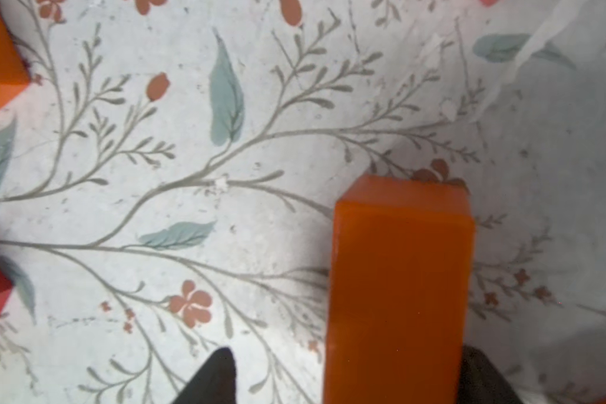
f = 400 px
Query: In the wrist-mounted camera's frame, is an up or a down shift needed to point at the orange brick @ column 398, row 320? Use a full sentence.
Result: In the camera picture, the jaws need to travel toward the orange brick @ column 398, row 320 by going up.
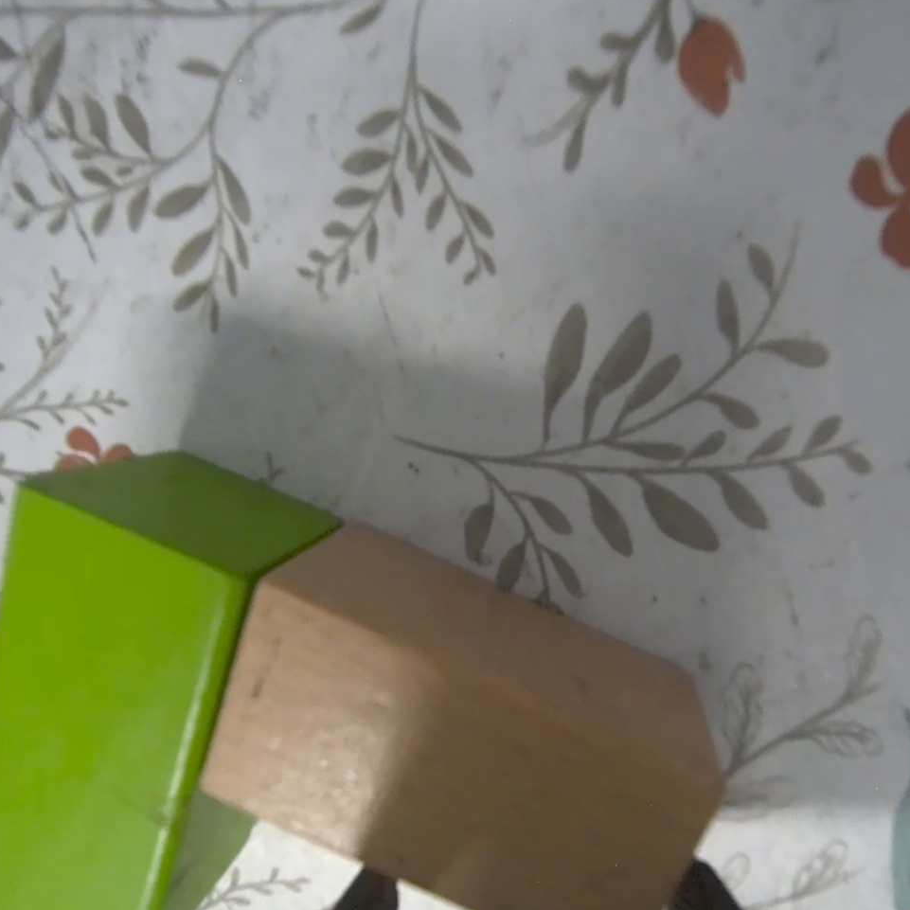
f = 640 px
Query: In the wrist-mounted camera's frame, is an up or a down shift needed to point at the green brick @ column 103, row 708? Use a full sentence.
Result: In the camera picture, the jaws need to travel toward the green brick @ column 103, row 708 by going up.
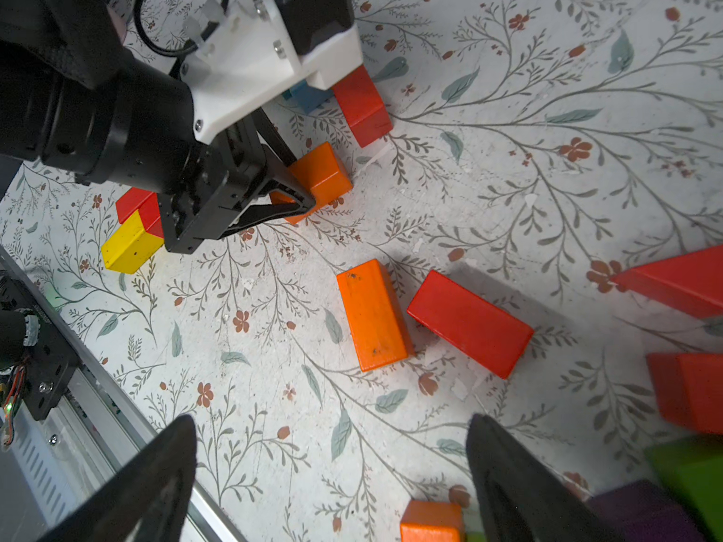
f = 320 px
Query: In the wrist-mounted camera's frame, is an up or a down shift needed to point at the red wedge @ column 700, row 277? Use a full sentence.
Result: In the camera picture, the jaws need to travel toward the red wedge @ column 700, row 277 by going up.
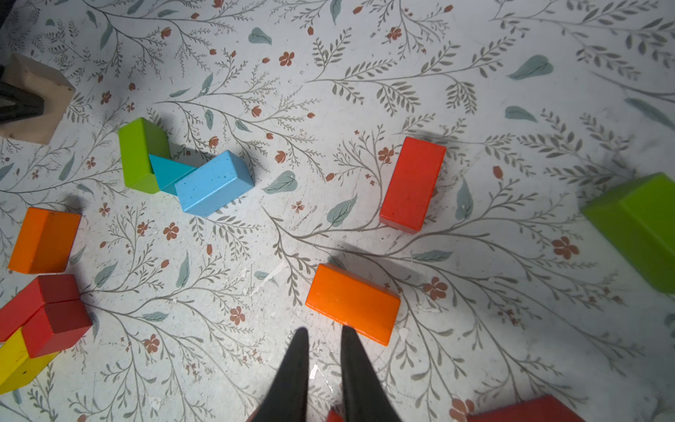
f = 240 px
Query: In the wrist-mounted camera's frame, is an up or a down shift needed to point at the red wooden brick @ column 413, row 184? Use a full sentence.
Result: In the camera picture, the jaws need to travel toward the red wooden brick @ column 413, row 184 by going up.
